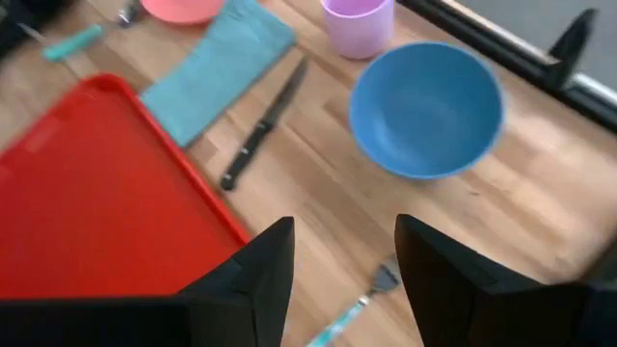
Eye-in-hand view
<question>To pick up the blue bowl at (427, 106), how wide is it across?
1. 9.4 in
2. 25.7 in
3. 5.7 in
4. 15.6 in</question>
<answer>3.</answer>
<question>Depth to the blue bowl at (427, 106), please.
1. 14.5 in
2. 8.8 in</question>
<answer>1.</answer>
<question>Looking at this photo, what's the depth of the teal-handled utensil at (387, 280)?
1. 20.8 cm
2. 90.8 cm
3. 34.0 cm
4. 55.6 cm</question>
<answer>3.</answer>
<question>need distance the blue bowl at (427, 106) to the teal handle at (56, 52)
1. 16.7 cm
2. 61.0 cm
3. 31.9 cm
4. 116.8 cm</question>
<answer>2.</answer>
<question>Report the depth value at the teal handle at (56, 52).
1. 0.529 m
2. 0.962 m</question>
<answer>1.</answer>
